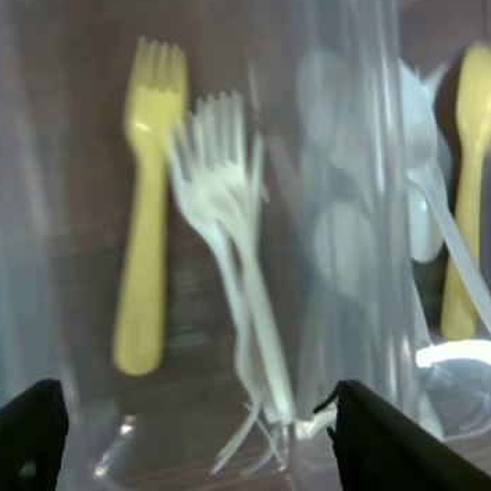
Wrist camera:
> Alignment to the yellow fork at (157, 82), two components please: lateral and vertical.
0.021 m to the left and 0.045 m up.
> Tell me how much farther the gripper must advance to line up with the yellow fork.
0.156 m.
